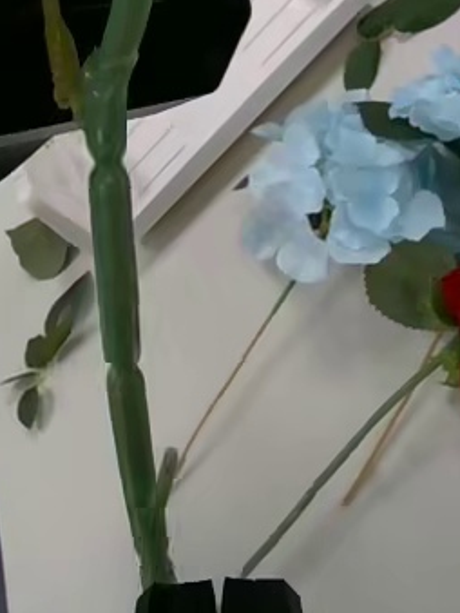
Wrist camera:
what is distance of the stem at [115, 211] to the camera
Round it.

4 in.

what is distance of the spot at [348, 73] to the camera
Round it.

23 in.

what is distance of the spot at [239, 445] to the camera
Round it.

19 in.

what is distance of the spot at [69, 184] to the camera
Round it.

28 in.

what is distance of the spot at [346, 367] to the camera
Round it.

18 in.

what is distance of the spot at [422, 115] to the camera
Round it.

16 in.

